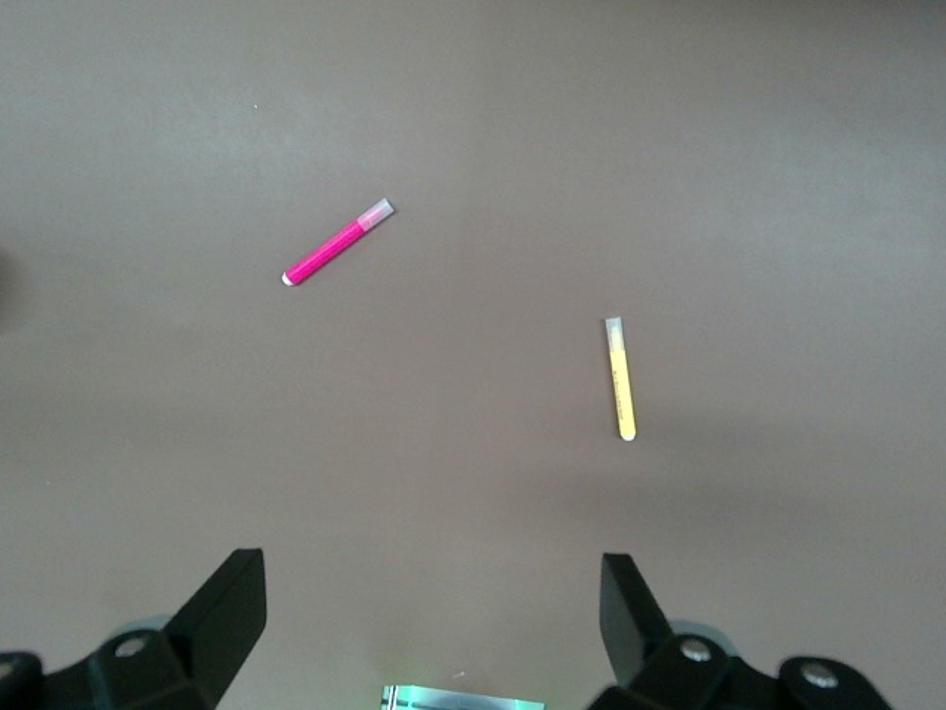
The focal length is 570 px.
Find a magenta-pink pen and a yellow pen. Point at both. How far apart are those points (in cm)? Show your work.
Magenta-pink pen: at (382, 210), depth ≈ 57.4 cm
Yellow pen: at (615, 329), depth ≈ 59.4 cm
Difference across the image ≈ 26.7 cm
Depth difference = 59.4 − 57.4 = 2.0 cm
Distance = √(difference across the image² + depth difference²) = √(26.7² + 2.0²) = 26.8 cm
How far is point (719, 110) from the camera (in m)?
0.559
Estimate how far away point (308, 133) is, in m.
0.564
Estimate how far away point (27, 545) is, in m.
0.646
